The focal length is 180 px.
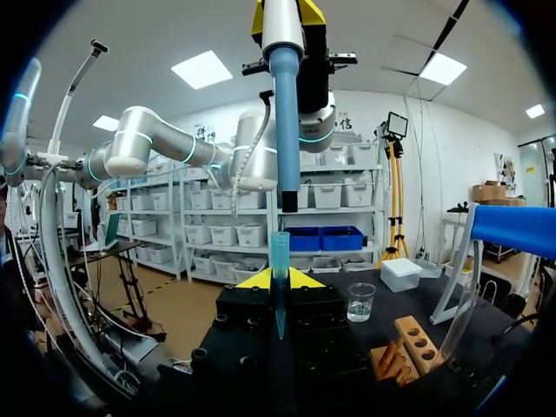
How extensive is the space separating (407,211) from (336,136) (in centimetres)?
140.1

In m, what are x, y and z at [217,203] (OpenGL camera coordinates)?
(-0.750, -0.009, -2.056)

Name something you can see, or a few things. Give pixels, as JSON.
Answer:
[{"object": "beaker", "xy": [360, 302]}, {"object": "rack", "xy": [408, 347]}]

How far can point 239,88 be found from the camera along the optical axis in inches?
85.83

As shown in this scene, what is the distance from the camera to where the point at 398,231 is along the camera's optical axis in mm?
1764

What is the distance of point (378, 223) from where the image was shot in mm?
2079

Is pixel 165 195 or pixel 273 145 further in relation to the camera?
pixel 165 195

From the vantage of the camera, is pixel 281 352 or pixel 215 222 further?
pixel 215 222

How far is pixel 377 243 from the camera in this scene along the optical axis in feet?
5.926

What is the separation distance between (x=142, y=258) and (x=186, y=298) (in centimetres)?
147.9

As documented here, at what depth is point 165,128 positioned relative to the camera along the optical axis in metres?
0.424

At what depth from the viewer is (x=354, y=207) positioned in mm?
1696

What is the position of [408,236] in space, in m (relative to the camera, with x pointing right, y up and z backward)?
(1.754, -0.468, -2.060)

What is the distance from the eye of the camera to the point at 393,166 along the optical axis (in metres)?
1.499

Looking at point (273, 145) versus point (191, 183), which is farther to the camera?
point (191, 183)

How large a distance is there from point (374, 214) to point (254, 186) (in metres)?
2.120

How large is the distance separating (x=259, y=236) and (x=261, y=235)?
53 mm

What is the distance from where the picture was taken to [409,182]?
206.8cm
